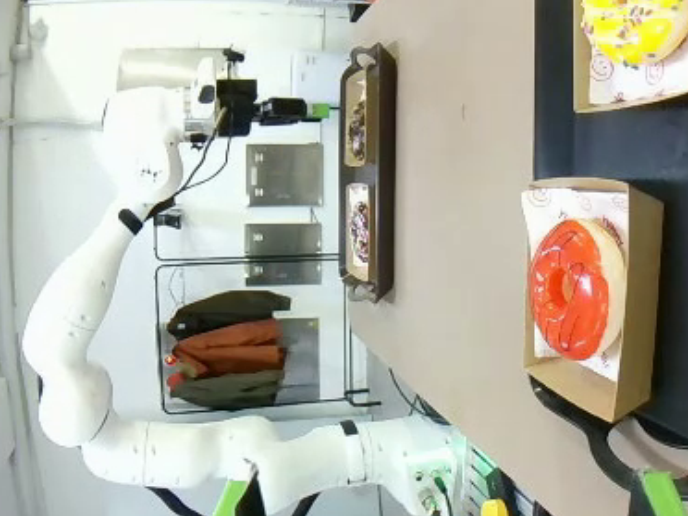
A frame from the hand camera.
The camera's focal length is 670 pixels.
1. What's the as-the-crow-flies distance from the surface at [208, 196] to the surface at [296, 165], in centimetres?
It's about 62 centimetres.
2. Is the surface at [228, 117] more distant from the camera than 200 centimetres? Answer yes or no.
no
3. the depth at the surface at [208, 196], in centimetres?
Somewhere near 432 centimetres.
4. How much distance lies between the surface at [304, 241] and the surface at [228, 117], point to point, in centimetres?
347 centimetres or so.
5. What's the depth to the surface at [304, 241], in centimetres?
The camera is 446 centimetres from the surface at [304, 241].
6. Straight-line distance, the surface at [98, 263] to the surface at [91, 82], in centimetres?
Around 362 centimetres.
